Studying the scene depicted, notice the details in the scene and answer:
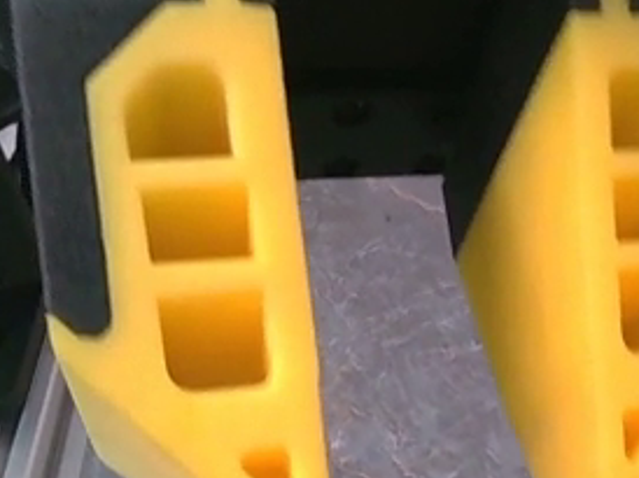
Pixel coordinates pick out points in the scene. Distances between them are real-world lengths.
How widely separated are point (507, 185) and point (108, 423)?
0.065m

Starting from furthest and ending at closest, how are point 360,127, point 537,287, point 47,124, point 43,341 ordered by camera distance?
point 43,341, point 360,127, point 537,287, point 47,124

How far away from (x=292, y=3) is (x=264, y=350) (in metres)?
0.053

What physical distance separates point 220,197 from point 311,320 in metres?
0.016

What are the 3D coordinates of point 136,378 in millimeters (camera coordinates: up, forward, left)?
(-14, 93, 18)

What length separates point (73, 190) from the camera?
0.095 m

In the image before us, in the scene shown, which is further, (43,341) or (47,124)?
(43,341)

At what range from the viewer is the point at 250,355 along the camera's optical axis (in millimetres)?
103

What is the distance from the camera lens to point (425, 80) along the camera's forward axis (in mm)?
148

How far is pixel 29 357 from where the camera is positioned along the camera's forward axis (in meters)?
0.404

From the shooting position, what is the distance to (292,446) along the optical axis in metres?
0.094

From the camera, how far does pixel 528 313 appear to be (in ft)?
0.399

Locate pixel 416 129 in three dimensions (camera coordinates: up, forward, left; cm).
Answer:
(1.8, 15.5, -1.7)

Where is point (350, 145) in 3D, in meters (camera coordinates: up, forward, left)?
(0.015, 0.156, -0.006)

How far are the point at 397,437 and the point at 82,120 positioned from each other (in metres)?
0.261

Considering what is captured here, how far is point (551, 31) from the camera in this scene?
11.3 cm

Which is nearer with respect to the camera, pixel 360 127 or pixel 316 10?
pixel 316 10

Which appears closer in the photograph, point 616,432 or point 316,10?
point 616,432

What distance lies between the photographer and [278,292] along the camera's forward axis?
0.097m

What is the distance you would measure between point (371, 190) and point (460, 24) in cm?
34.4

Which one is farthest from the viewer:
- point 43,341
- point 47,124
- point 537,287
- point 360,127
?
point 43,341

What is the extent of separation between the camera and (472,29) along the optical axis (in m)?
0.138

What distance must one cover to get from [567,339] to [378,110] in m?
0.057
